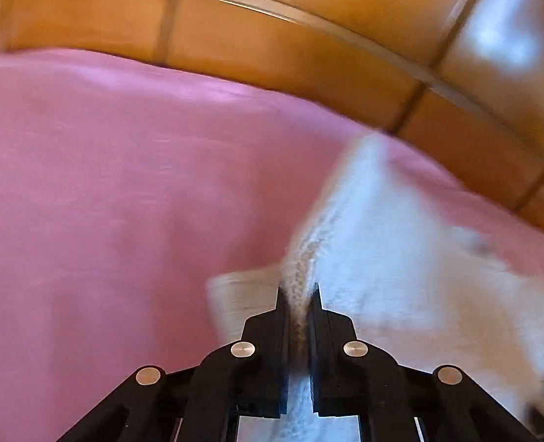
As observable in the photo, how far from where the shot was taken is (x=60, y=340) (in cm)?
14.7

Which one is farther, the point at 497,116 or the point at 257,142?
the point at 497,116

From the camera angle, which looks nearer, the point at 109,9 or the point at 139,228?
the point at 139,228

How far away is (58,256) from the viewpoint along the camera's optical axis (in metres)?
0.18

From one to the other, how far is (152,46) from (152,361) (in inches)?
18.09

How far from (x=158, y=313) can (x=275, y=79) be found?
384mm

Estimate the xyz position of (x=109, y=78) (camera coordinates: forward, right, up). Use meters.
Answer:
(0.348, -0.233, 0.196)

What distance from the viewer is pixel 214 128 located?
1.103ft

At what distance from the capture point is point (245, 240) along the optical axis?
0.25 m

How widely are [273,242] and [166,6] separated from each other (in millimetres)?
400

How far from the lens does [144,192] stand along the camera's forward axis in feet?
0.81

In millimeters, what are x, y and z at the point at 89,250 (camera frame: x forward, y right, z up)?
(194, -135, -23)

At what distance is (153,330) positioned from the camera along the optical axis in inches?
6.93

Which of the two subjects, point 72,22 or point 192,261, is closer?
point 192,261

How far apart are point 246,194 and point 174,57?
0.31 m

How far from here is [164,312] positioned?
0.613 ft

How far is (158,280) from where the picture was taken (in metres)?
0.20

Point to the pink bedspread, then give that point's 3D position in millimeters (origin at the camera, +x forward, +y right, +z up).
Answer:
(52,207), at (203, -183, 9)
